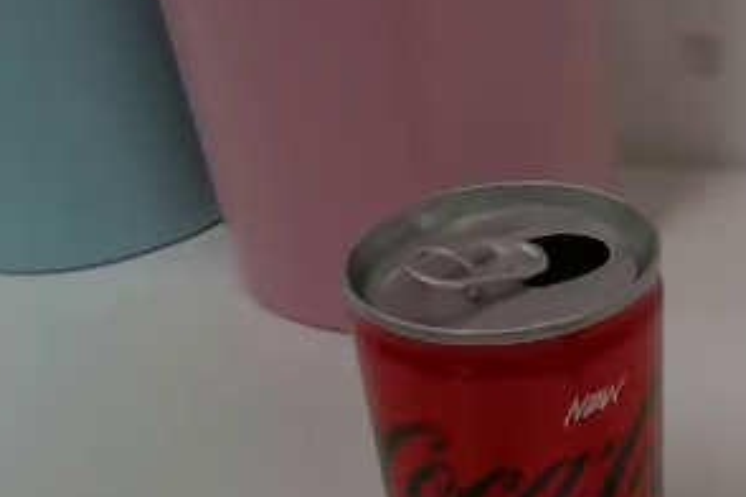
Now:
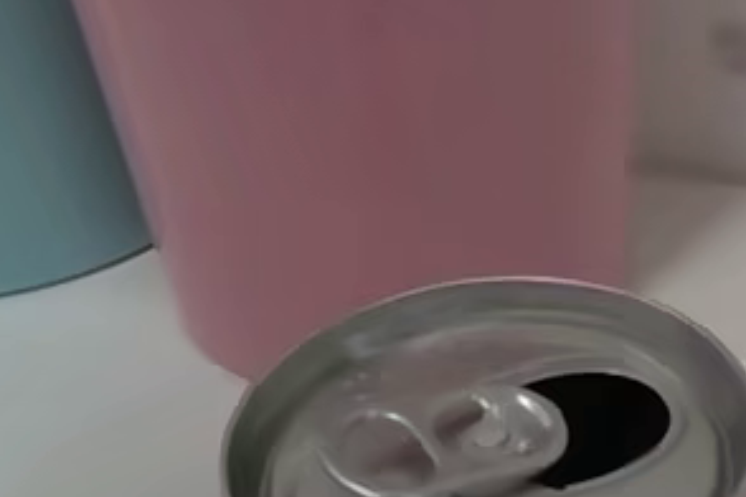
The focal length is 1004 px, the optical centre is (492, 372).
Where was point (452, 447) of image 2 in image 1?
[480, 266]
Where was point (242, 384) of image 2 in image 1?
[298, 326]
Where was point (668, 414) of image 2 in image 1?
[609, 251]
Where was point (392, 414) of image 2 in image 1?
[444, 251]
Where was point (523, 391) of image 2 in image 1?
[522, 242]
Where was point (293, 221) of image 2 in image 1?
[343, 189]
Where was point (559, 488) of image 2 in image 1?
[541, 286]
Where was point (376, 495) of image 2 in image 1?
[436, 282]
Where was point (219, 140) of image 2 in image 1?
[286, 125]
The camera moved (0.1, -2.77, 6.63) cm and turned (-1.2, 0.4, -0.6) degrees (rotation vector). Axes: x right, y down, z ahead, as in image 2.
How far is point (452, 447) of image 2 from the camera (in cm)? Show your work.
In image 1: (480, 266)
Lens distortion: small
Corrected for the turn = (480, 266) rotated by (1.2, -0.4, 0.6) degrees = (474, 245)
Disparity in y = 245 - 447 = -202 px
Pixels from centre = 245 - 372 = -127 px
Depth = (focal length × move down - pixels from centre × move ahead) / disparity = (1004 × (-2.77) - (-127) × 6.63) / (-202) = (-2781.08 - (-842.01)) / (-202) = -1939.07 / (-202) = 9.6 cm
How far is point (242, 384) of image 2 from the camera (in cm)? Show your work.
In image 1: (298, 326)
Lens distortion: small
Corrected for the turn = (298, 326) rotated by (1.2, -0.4, 0.6) degrees = (291, 303)
Disparity in y = 303 - 384 = -81 px
Pixels from centre = 303 - 372 = -69 px
Depth = (focal length × move down - pixels from centre × move ahead) / disparity = (1004 × (-2.77) - (-69) × 6.63) / (-81) = (-2781.08 - (-457.47)) / (-81) = -2323.61 / (-81) = 28.7 cm
